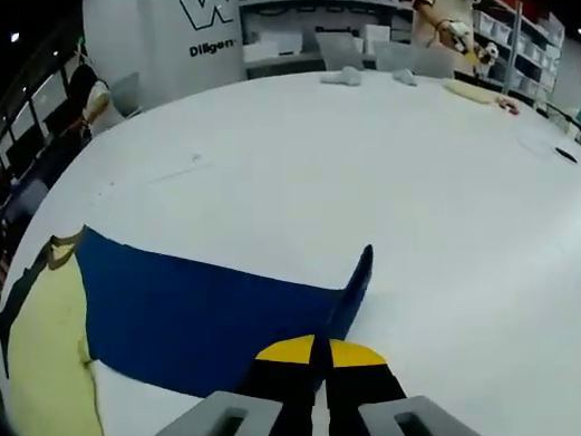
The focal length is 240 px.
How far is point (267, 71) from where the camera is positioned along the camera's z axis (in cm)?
188.5

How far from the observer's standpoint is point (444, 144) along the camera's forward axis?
335mm

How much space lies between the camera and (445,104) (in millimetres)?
505

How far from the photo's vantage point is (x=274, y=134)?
1.292 ft

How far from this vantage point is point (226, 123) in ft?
1.534

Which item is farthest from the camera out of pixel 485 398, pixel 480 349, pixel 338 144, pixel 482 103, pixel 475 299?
pixel 482 103

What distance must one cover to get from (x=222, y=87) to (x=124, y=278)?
785 millimetres

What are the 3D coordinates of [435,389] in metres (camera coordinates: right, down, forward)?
(0.099, 0.121, 0.109)

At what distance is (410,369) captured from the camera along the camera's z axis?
0.411 feet

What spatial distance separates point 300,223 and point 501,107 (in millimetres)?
961

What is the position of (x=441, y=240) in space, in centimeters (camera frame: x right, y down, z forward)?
(14.9, 2.1, 20.0)

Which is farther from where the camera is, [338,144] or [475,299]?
[338,144]

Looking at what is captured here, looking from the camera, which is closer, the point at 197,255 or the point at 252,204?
the point at 197,255

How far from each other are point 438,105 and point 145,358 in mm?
758

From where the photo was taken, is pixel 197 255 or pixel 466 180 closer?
pixel 197 255

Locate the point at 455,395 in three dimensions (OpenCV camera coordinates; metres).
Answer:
(0.114, 0.127, 0.101)

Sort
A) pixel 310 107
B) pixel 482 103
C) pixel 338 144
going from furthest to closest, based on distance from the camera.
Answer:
pixel 482 103, pixel 310 107, pixel 338 144

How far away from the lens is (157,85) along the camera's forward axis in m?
1.943

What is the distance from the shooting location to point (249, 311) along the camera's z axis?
0.172 metres

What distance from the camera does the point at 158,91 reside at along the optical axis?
199.6 cm

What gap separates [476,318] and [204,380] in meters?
0.223

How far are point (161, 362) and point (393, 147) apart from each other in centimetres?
39.4

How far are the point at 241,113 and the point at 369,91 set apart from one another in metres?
0.351
